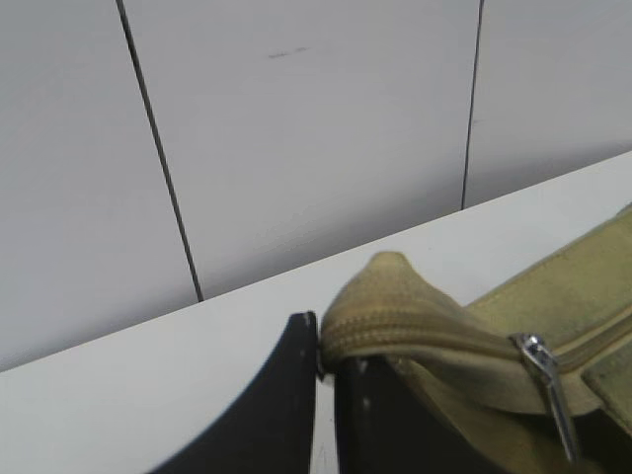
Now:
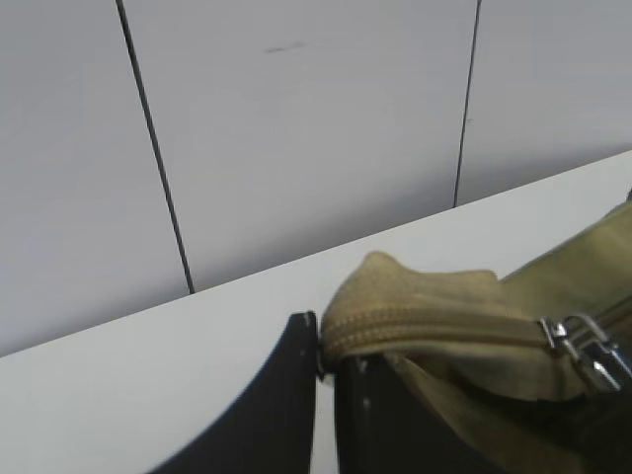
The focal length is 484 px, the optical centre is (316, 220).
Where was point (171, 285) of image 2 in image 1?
[179, 294]
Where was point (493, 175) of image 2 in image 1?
[501, 175]
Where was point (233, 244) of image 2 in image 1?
[240, 251]
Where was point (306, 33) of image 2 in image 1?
[308, 37]
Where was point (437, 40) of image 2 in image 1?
[441, 41]
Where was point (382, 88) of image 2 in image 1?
[386, 90]
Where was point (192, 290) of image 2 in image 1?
[200, 298]
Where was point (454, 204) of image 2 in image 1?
[462, 206]
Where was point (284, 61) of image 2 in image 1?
[287, 66]
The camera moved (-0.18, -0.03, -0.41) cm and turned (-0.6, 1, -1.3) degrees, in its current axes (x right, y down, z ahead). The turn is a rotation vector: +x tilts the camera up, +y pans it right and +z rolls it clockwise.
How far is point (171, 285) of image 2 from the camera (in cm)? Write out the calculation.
Same point in image 1: (179, 294)
Lens distortion: small
Without the rotation = (179, 294) rotated by (0.6, -1, 1.3) degrees = (168, 286)
Disparity in x = 168 - 171 = -3 px, too small to triangulate
Depth by eye ~ 51.7 cm
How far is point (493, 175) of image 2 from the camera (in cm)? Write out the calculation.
Same point in image 1: (501, 175)
Lens distortion: small
Without the rotation = (501, 175) rotated by (0.6, -1, 1.3) degrees = (493, 174)
Disparity in y = 174 - 175 = -1 px, too small to triangulate
Depth by eye ~ 69.3 cm
